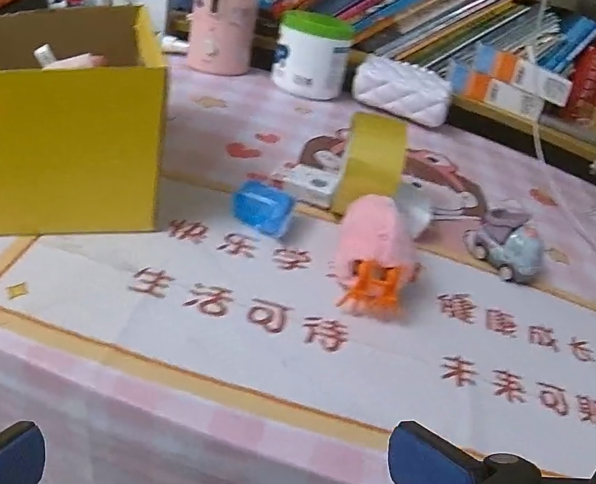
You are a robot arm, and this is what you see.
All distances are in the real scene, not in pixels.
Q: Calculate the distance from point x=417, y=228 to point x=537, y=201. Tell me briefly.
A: roughly 251mm
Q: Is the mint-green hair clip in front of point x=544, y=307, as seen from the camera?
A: I can't answer that: there isn't a mint-green hair clip in the photo.
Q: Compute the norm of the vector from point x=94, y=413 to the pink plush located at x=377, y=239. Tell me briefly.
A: Close to 190mm.
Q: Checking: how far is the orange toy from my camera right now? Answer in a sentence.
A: The camera is 323mm from the orange toy.
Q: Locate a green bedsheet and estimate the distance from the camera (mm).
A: This photo doesn't show any green bedsheet.
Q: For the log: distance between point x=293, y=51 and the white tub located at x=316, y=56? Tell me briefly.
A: Estimated: 29mm.
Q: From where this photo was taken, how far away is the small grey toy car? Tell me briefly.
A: Maybe 414mm.
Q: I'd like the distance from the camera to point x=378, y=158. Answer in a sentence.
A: The camera is 387mm from point x=378, y=158.
